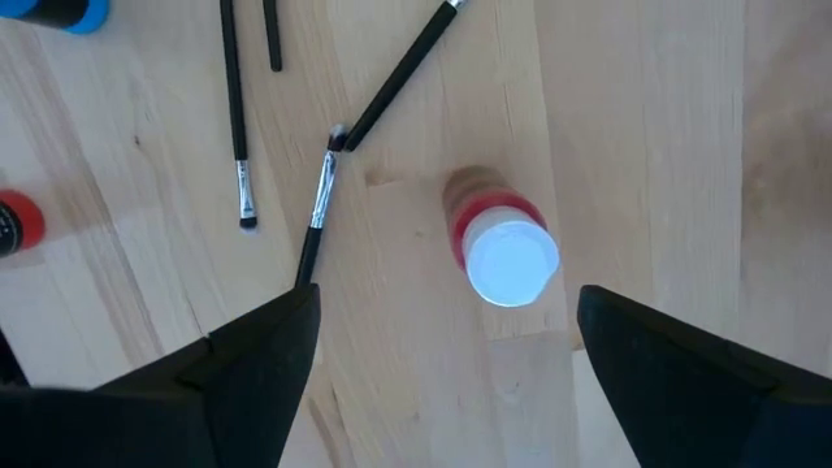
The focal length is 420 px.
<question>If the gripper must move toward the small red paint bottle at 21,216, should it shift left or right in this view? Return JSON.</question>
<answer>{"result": "left"}</answer>
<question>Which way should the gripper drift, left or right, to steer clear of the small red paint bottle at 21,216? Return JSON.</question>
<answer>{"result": "right"}</answer>
